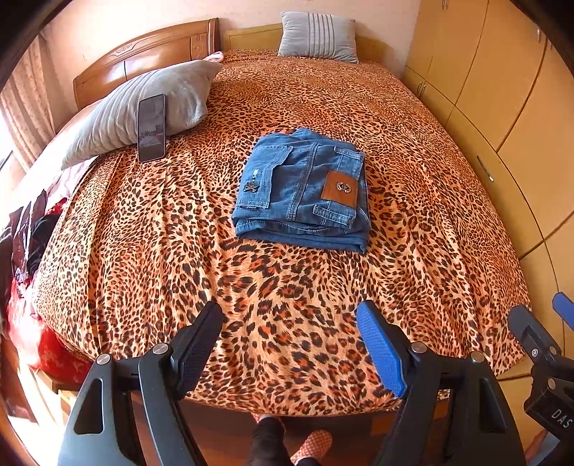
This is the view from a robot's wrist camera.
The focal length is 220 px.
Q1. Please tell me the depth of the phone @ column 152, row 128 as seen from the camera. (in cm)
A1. ~40.7 cm

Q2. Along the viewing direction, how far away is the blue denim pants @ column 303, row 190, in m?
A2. ~0.319 m

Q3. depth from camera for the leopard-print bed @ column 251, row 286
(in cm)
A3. ~29.1 cm

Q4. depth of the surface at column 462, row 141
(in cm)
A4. ~74.9 cm

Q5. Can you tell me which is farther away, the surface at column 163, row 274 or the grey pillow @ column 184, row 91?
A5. the grey pillow @ column 184, row 91

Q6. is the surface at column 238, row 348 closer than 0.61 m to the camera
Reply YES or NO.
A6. YES

